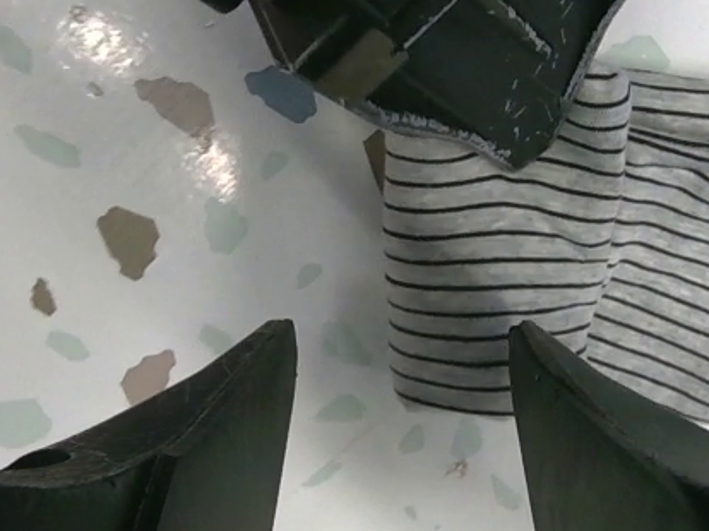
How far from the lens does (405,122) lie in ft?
0.35

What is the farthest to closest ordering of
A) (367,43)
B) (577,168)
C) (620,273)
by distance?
(620,273) → (577,168) → (367,43)

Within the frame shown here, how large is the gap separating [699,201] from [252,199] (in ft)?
0.39

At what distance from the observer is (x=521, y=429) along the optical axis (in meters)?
0.13

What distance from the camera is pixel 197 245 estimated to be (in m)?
0.18

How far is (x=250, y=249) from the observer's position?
0.18m

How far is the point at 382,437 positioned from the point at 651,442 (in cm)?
13.0

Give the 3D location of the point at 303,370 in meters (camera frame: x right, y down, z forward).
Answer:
(-0.014, 0.030, 0.194)

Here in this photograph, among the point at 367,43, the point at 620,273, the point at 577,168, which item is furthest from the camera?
the point at 620,273

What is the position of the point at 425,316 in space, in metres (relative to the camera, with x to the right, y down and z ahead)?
(0.018, 0.013, 0.168)

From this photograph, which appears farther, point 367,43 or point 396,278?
point 396,278

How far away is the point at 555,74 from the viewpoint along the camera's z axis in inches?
4.99

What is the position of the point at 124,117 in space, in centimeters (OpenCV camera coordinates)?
(-5.7, -3.7, 17.2)

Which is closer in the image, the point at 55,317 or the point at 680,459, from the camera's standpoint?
the point at 680,459

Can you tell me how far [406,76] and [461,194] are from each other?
53mm

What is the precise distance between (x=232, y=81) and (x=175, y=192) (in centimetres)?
3.2

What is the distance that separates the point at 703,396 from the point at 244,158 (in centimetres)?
14.2

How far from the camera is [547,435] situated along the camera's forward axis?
10.8cm

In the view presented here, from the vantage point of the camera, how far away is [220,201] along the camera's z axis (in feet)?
0.59

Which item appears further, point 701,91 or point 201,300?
point 201,300

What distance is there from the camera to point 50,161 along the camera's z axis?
175 millimetres

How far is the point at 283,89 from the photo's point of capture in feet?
0.56

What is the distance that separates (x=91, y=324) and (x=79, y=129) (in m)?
0.05
